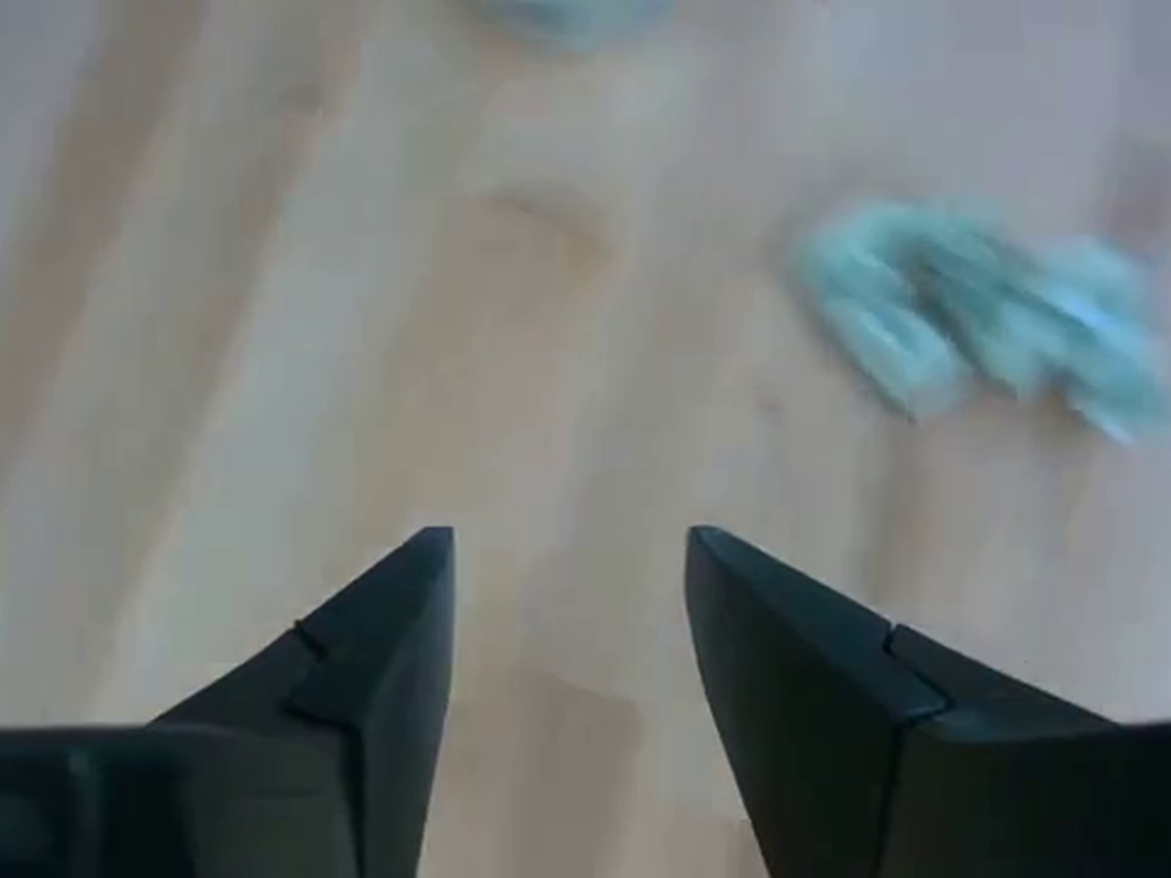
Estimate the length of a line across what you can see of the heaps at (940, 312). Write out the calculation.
Physical span ≈ 10.1 cm
Opposite edges: (810, 297), (1159, 339)
Span in pixels = sqrt((1159 - 810)^2 + (339 - 297)^2) = 352 px
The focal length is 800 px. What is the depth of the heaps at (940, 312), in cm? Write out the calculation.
Depth = focal length * physical span / span in pixels = 800 * 10.1 / 352 = 23.0 cm
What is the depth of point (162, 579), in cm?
20.7
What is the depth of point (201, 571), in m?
0.207
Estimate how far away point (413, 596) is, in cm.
8.3
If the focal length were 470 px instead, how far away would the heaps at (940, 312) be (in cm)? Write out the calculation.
Depth = focal length * physical span / span in pixels = 470 * 10.1 / 352 = 13.5 cm
